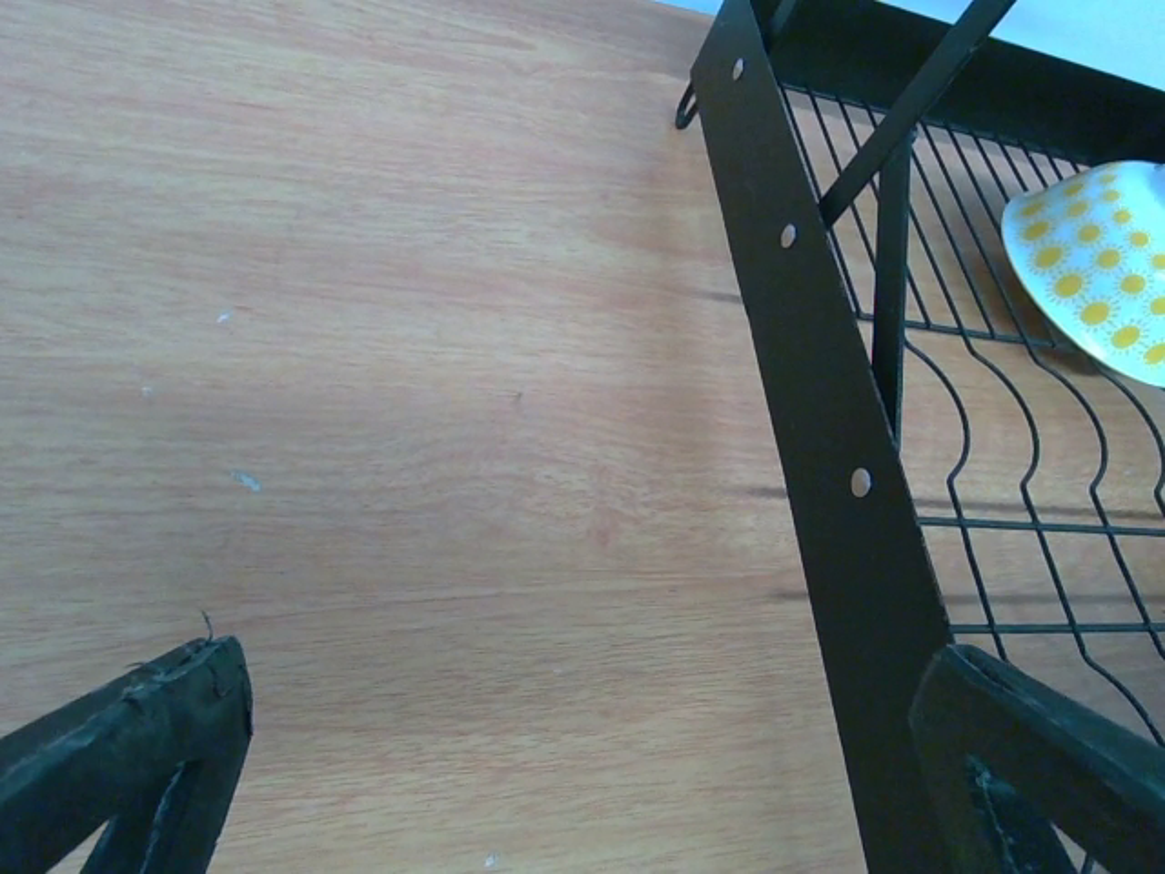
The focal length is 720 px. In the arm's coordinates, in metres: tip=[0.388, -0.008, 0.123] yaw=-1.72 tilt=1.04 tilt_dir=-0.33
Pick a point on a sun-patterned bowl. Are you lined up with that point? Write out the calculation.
Sun-patterned bowl: at (1085, 237)
Spot straight below the gripper: (456, 777)
Offset right in the picture ≈ 0.248 m
Offset up in the picture ≈ 0.219 m
Picture right, in the arm's axes = (cos(yaw), sin(yaw)) = (cos(-1.72), sin(-1.72)) = (-0.149, -0.989)
Picture up, in the arm's axes = (-sin(yaw), cos(yaw)) = (0.989, -0.149)
Move = offset right · picture right + offset up · picture up = 0.248 · (-0.149, -0.989) + 0.219 · (0.989, -0.149) = (0.180, -0.278) m
New position = tip + move = (0.388, -0.008) + (0.180, -0.278) = (0.568, -0.286) m
Length of the move = √(0.180² + (-0.278)²) = 0.331 m
Lined up (within 0.02 m)? 0.331 ≥ 0.02, so no
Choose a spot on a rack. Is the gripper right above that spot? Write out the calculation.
Rack: at (1016, 481)
Spot straight below the gripper: (456, 777)
Offset right in the picture ≈ 0.222 m
Offset up in the picture ≈ 0.120 m
Picture right, in the arm's axes = (cos(yaw), sin(yaw)) = (cos(-1.72), sin(-1.72)) = (-0.149, -0.989)
Picture up, in the arm's axes = (-sin(yaw), cos(yaw)) = (0.989, -0.149)
Move = offset right · picture right + offset up · picture up = 0.222 · (-0.149, -0.989) + 0.120 · (0.989, -0.149) = (0.086, -0.237) m
New position = tip + move = (0.388, -0.008) + (0.086, -0.237) = (0.474, -0.245) m
Length of the move = √(0.086² + (-0.237)²) = 0.252 m
Lined up (within 0.02 m)? 0.252 ≥ 0.02, so no
